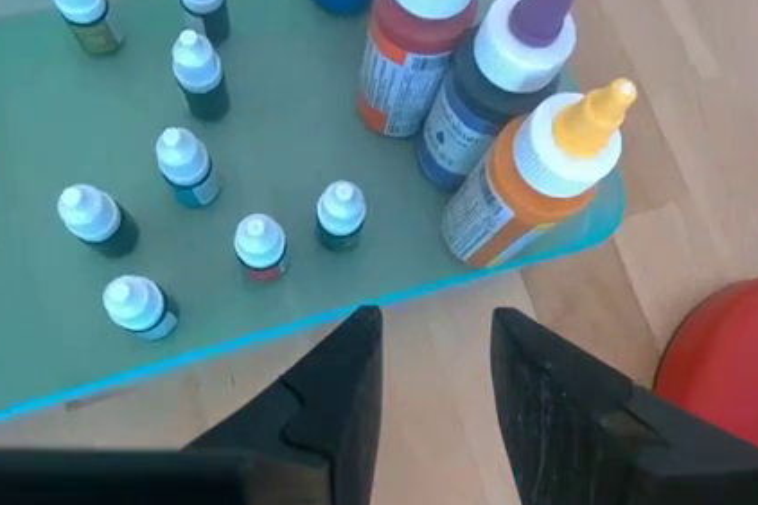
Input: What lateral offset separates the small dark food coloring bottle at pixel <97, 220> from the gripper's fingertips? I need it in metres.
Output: From here, 0.106 m left.
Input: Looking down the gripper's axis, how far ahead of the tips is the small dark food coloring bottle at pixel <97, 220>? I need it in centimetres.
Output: It's 9.2 cm.
